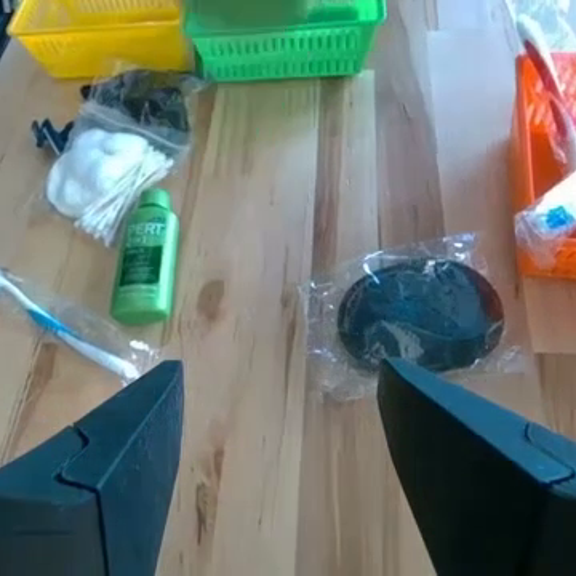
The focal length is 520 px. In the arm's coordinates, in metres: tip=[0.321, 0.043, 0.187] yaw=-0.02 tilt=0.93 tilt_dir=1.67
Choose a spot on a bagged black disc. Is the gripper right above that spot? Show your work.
Bagged black disc: pixel (418, 314)
Where the gripper would land: (319, 514)
Offset right in the picture ~ 0.066 m
Offset up in the picture ~ 0.105 m
Picture right, in the arm's axes = (cos(yaw), sin(yaw)) = (cos(-0.02), sin(-0.02)) = (1.000, -0.020)
Picture up, in the arm's axes = (-sin(yaw), cos(yaw)) = (0.020, 1.000)
Move = offset right * picture right + offset up * picture up = 0.066 * (1.000, -0.020) + 0.105 * (0.020, 1.000) = (0.068, 0.104) m
New position = tip + move = (0.321, 0.043) + (0.068, 0.104) = (0.389, 0.147) m
Length of the move = sqrt(0.068**2 + 0.104**2) = 0.124 m
Lined up (within 0.02 m)? 0.124 >= 0.02, so no
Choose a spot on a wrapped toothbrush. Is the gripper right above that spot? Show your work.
Wrapped toothbrush: pixel (47, 314)
Where the gripper would land: (319, 514)
Offset right in the picture ~ -0.171 m
Offset up in the picture ~ 0.125 m
Picture right, in the arm's axes = (cos(yaw), sin(yaw)) = (cos(-0.02), sin(-0.02)) = (1.000, -0.020)
Picture up, in the arm's axes = (-sin(yaw), cos(yaw)) = (0.020, 1.000)
Move = offset right * picture right + offset up * picture up = -0.171 * (1.000, -0.020) + 0.125 * (0.020, 1.000) = (-0.169, 0.128) m
New position = tip + move = (0.321, 0.043) + (-0.169, 0.128) = (0.152, 0.171) m
Length of the move = sqrt((-0.169)**2 + 0.128**2) = 0.212 m
Lined up (within 0.02 m)? 0.212 >= 0.02, so no
